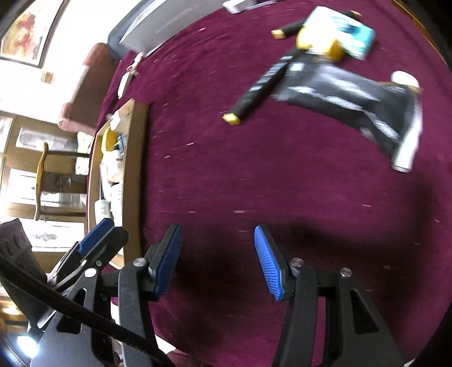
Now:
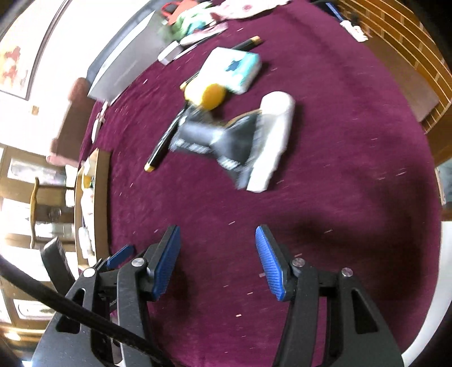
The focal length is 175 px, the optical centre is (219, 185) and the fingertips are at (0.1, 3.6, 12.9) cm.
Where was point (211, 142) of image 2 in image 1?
[369, 98]
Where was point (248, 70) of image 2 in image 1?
[369, 40]
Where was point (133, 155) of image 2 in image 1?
[193, 105]
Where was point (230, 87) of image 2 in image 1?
[349, 49]
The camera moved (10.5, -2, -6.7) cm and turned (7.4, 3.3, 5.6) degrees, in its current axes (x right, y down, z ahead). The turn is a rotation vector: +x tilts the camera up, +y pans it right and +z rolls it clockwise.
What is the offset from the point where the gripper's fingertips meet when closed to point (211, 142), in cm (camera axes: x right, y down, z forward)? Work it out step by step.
Match in image 1: (369, 98)
Lens distortion: too large to triangulate
Estimated depth ≈ 15.9 cm
Right of the camera = (x − centre x) × depth / focal length = (211 − 219) × 15.9 / 175 = -0.7 cm
Down from the camera = (y − centre y) × depth / focal length = (142 − 185) × 15.9 / 175 = -3.9 cm
Offset = (right, down, depth) − fingertips = (-0.7, -3.9, 15.9) − (0.1, 3.6, 12.9) = (-0.8, -7.5, 3.0) cm
If I closed now, would that point be between the fingertips? no
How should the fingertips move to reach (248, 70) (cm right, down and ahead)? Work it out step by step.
Match in image 1: (369, 40)
Lens distortion: too large to triangulate
Estimated depth ≈ 17.8 cm
Right of the camera ≈ 3.6 cm
Down from the camera ≈ -14.2 cm
Offset = (right, down, depth) − fingertips = (3.6, -14.2, 17.8) − (0.1, 3.6, 12.9) = (3.5, -17.8, 4.9) cm
If I closed now, would that point be between the fingertips? no
